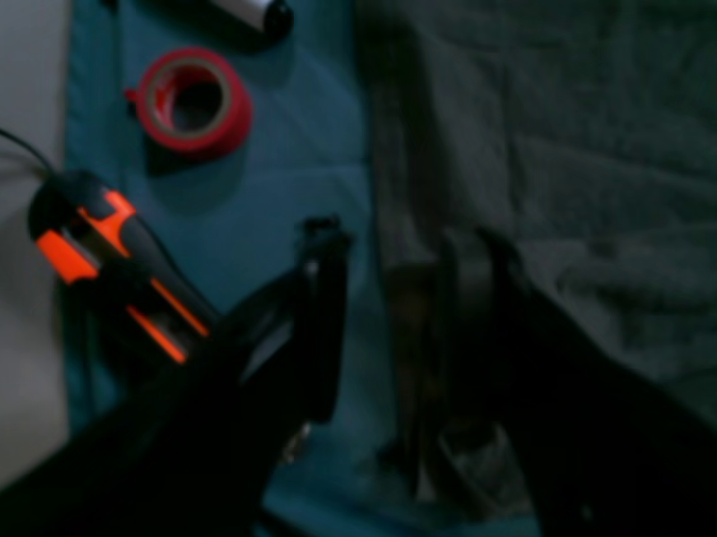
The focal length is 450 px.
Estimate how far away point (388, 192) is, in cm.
20.6
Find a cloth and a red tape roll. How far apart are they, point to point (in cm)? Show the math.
Cloth: at (675, 138), depth ≈ 20.1 cm
Red tape roll: at (188, 71), depth ≈ 20.1 cm
Difference across the image ≈ 22.3 cm
Depth difference = 20.1 − 20.1 = 0.0 cm
Total distance = √(difference across the image² + depth difference²) = √(22.3² + 0.0²) = 22.3 cm
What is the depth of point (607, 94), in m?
0.204
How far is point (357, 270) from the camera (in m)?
0.205
